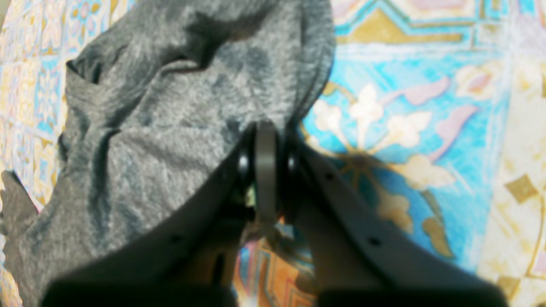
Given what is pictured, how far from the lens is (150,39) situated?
133 mm

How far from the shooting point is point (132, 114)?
15.6cm

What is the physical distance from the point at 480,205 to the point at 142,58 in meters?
0.177

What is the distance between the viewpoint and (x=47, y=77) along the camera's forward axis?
0.273 m

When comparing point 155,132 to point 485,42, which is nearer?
point 485,42

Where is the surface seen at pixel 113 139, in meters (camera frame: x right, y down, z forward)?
(-0.108, -0.010, 0.159)

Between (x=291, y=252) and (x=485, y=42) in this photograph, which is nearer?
(x=485, y=42)

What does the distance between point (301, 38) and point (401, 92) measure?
0.046 m

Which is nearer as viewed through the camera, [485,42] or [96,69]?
[485,42]

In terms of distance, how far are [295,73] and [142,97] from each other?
0.105m

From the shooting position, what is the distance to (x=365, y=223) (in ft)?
0.200

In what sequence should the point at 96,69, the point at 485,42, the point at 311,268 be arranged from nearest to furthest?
the point at 485,42 < the point at 311,268 < the point at 96,69

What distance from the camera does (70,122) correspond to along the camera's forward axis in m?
0.199

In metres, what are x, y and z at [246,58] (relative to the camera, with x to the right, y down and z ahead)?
(-0.013, -0.046, 0.115)

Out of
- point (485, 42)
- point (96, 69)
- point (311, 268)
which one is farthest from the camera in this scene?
point (96, 69)

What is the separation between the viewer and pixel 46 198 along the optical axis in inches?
11.05

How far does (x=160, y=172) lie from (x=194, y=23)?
8.3 centimetres

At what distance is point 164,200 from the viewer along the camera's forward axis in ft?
0.447

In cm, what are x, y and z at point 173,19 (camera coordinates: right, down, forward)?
(-5.1, -6.9, 12.0)

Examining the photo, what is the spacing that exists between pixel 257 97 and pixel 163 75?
6.7 centimetres

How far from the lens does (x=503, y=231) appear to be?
77 millimetres

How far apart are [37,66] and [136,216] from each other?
0.946 feet

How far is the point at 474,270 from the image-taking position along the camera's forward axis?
0.081 meters
